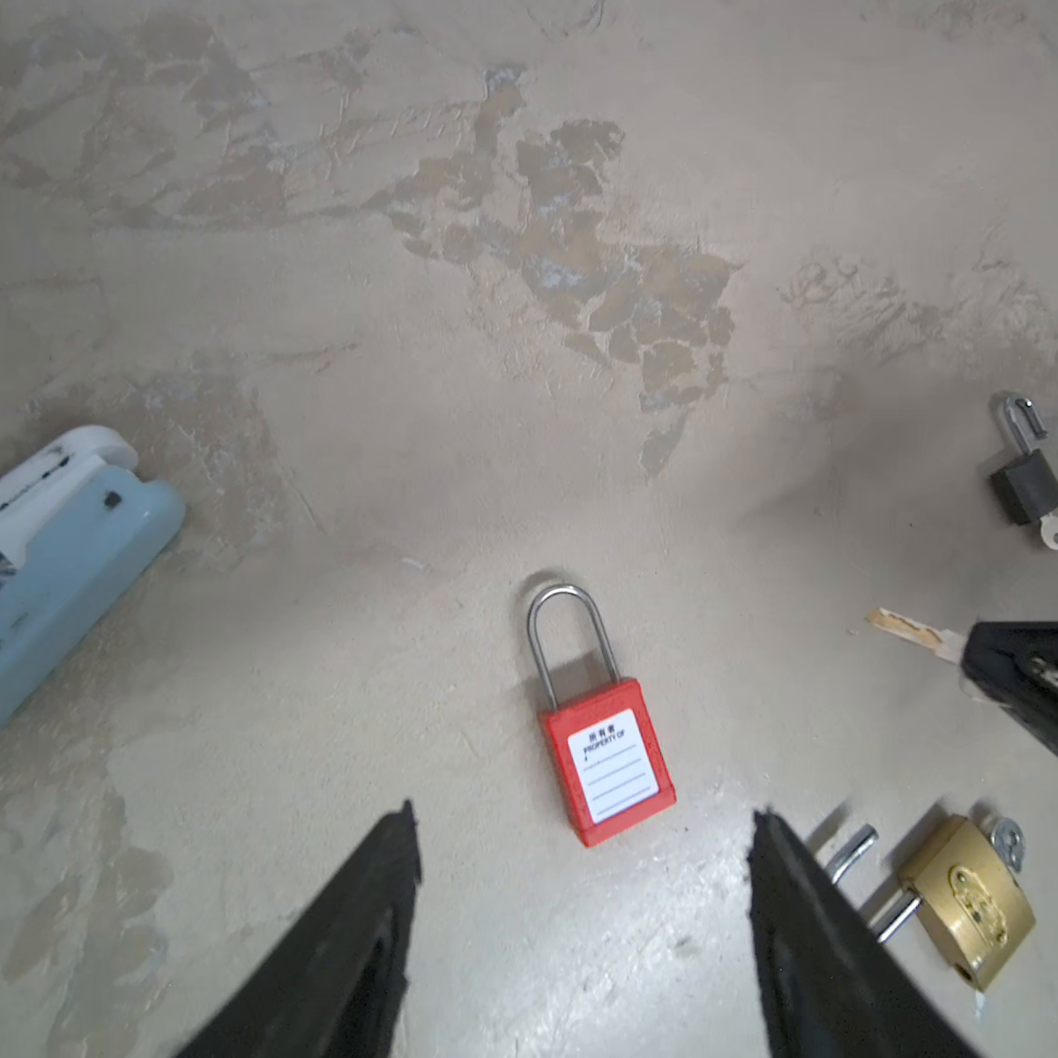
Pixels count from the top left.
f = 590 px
To set a sponge in the opposite half of the image from the brass padlock at 978,916, should the robot put it in the right or left half?
Left.
Swinging the camera left or right would put the small dark padlock at 1024,487 farther from the centre of view. Which is it?
Left.
